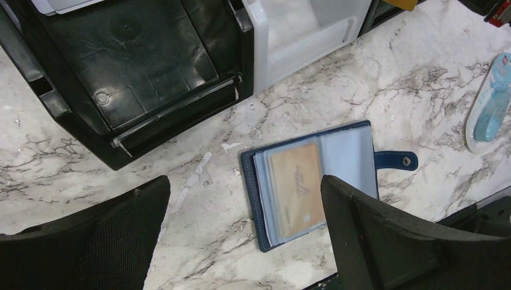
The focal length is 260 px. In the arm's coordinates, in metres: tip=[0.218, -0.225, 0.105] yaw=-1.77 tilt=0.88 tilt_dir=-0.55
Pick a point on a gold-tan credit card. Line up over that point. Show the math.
Gold-tan credit card: pixel (296, 188)
Spot straight below the gripper: (208, 162)
Error right in the image ≈ 0.085 m
Error up in the image ≈ -0.029 m
Image right, in the arm's axes = (cos(yaw), sin(yaw)) = (cos(-1.77), sin(-1.77)) = (-0.198, -0.980)
Image up, in the arm's axes = (-sin(yaw), cos(yaw)) = (0.980, -0.198)
Move = error right · image right + error up · image up = 0.085 · (-0.198, -0.980) + (-0.029) · (0.980, -0.198) = (-0.045, -0.078) m
New position = tip + move = (0.218, -0.225) + (-0.045, -0.078) = (0.173, -0.303) m
Distance to move = √((-0.045)² + (-0.078)²) = 0.090 m
Lined up before moving (within 0.02 m)? 0.090 ≥ 0.02, so no
